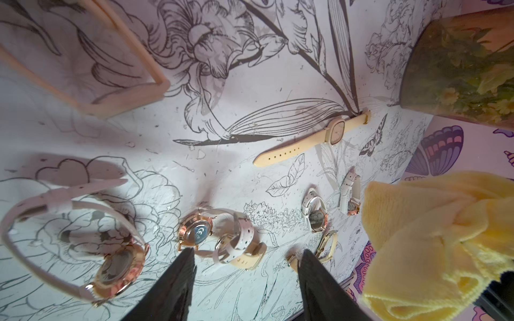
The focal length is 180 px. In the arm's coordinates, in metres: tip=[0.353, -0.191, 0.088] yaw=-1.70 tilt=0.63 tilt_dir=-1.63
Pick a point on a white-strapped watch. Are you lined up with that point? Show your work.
White-strapped watch: at (120, 270)
Where the gripper would land, going straight down: (194, 189)
Offset right in the picture ≈ -0.059 m
Offset up in the picture ≈ -0.024 m
Picture right, in the arm's axes = (cos(yaw), sin(yaw)) = (cos(-1.70), sin(-1.70)) = (-0.129, -0.992)
Picture up, in the arm's axes = (-sin(yaw), cos(yaw)) = (0.992, -0.129)
Move = offset right × picture right + offset up × picture up = -0.059 × (-0.129, -0.992) + (-0.024) × (0.992, -0.129) = (-0.016, 0.062) m
New position = tip + move = (0.353, -0.191) + (-0.016, 0.062) = (0.337, -0.129) m
Distance to move = √((-0.016)² + 0.062²) = 0.064 m
Lined up (within 0.02 m)? 0.064 ≥ 0.02, so no
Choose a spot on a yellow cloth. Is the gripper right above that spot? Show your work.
Yellow cloth: at (438, 224)
Where the gripper would land, going straight down: (194, 189)
Offset right in the picture ≈ 0.117 m
Offset up in the picture ≈ -0.004 m
Picture right, in the arm's axes = (cos(yaw), sin(yaw)) = (cos(-1.70), sin(-1.70)) = (-0.129, -0.992)
Picture up, in the arm's axes = (-sin(yaw), cos(yaw)) = (0.992, -0.129)
Move = offset right × picture right + offset up × picture up = 0.117 × (-0.129, -0.992) + (-0.004) × (0.992, -0.129) = (-0.019, -0.116) m
New position = tip + move = (0.353, -0.191) + (-0.019, -0.116) = (0.334, -0.307) m
Distance to move = √((-0.019)² + (-0.116)²) = 0.118 m
Lined up (within 0.02 m)? 0.118 ≥ 0.02, so no
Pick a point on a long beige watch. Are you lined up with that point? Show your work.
Long beige watch: at (340, 126)
Where the gripper would land, going straight down: (194, 189)
Offset right in the picture ≈ 0.198 m
Offset up in the picture ≈ 0.020 m
Picture right, in the arm's axes = (cos(yaw), sin(yaw)) = (cos(-1.70), sin(-1.70)) = (-0.129, -0.992)
Picture up, in the arm's axes = (-sin(yaw), cos(yaw)) = (0.992, -0.129)
Move = offset right × picture right + offset up × picture up = 0.198 × (-0.129, -0.992) + 0.020 × (0.992, -0.129) = (-0.006, -0.199) m
New position = tip + move = (0.353, -0.191) + (-0.006, -0.199) = (0.347, -0.390) m
Distance to move = √((-0.006)² + (-0.199)²) = 0.199 m
Lined up (within 0.02 m)? 0.199 ≥ 0.02, so no
